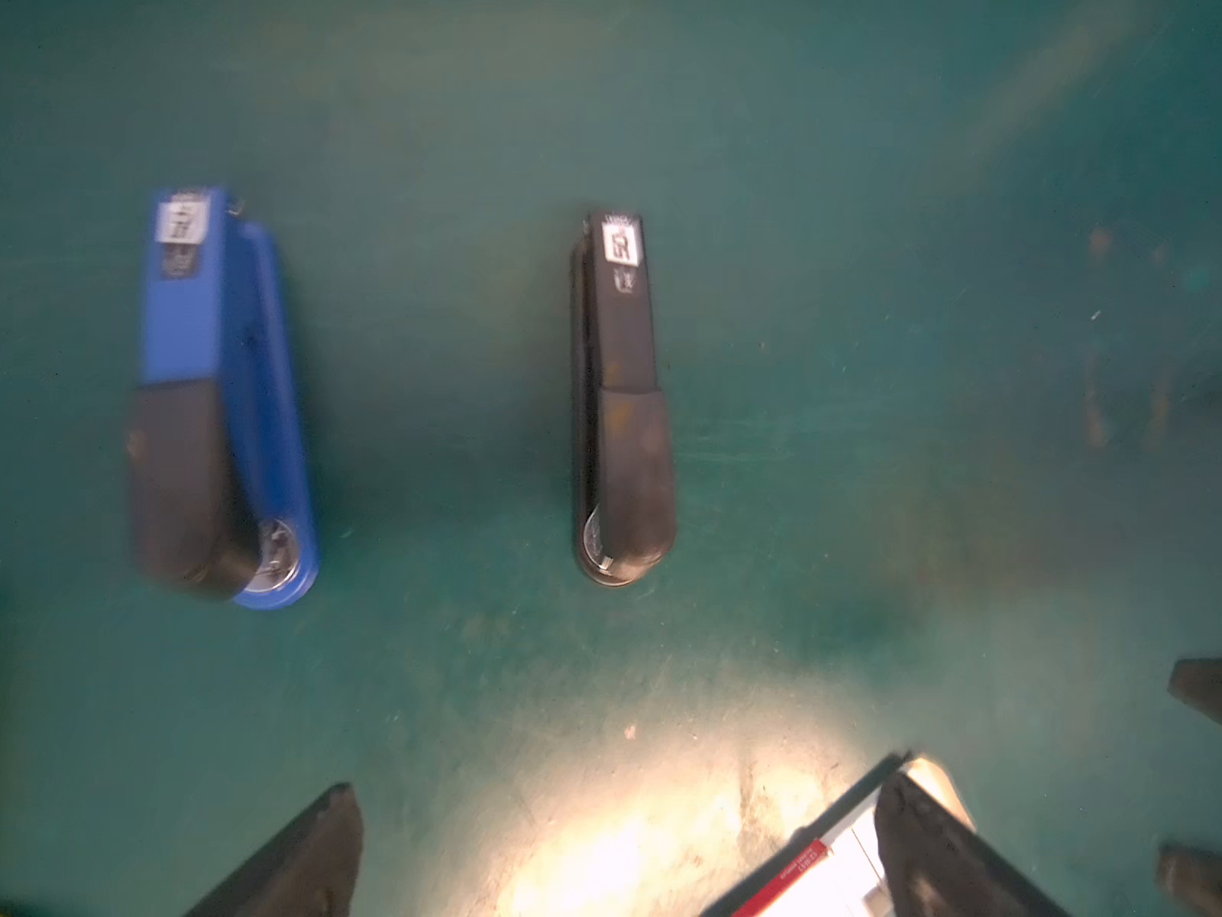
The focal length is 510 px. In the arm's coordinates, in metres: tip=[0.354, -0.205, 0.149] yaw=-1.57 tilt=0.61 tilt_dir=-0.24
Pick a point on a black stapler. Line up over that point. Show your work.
Black stapler: pixel (624, 396)
Going straight down, the gripper lands at: (559, 653)
Error right in the image ≈ 0.020 m
Error up in the image ≈ 0.095 m
Image right, in the arm's axes = (cos(yaw), sin(yaw)) = (cos(-1.57), sin(-1.57)) = (0.001, -1.000)
Image up, in the arm's axes = (-sin(yaw), cos(yaw)) = (1.000, 0.001)
Move = error right * image right + error up * image up = 0.020 * (0.001, -1.000) + 0.095 * (1.000, 0.001) = (0.095, -0.020) m
Goal = tip + move = (0.354, -0.205) + (0.095, -0.020) = (0.449, -0.225) m
Distance to move = sqrt(0.095^2 + (-0.020)^2) = 0.097 m
Already lined up (within 0.02 m)? 0.097 >= 0.02, so no
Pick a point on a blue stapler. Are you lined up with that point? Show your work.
Blue stapler: pixel (219, 396)
Going straight down, the gripper lands at: (559, 653)
Error right in the image ≈ -0.117 m
Error up in the image ≈ 0.090 m
Image right, in the arm's axes = (cos(yaw), sin(yaw)) = (cos(-1.57), sin(-1.57)) = (0.001, -1.000)
Image up, in the arm's axes = (-sin(yaw), cos(yaw)) = (1.000, 0.001)
Move = error right * image right + error up * image up = -0.117 * (0.001, -1.000) + 0.090 * (1.000, 0.001) = (0.090, 0.117) m
Goal = tip + move = (0.354, -0.205) + (0.090, 0.117) = (0.444, -0.088) m
Distance to move = sqrt(0.090^2 + 0.117^2) = 0.148 m
Lined up (within 0.02 m)? 0.148 >= 0.02, so no
